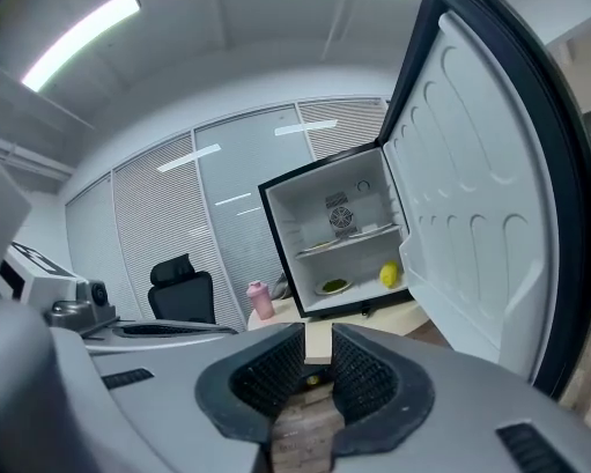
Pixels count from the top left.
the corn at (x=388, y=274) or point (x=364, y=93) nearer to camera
The corn at (x=388, y=274)
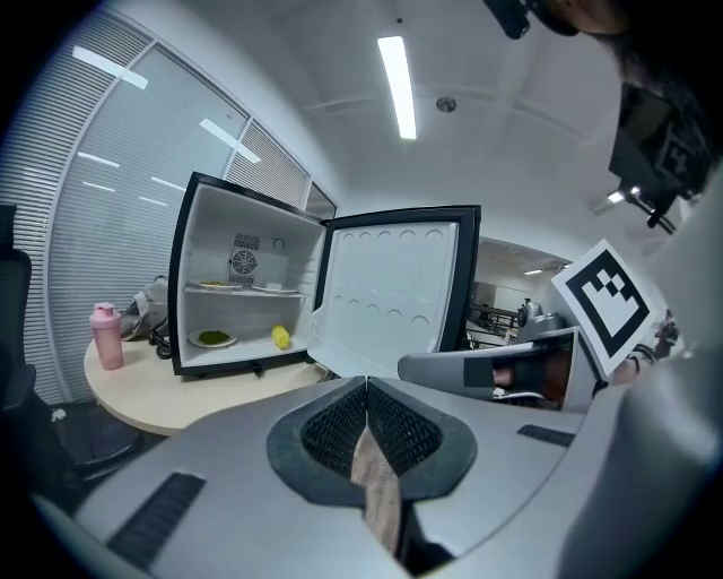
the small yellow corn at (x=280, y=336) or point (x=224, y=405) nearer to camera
Point (x=224, y=405)
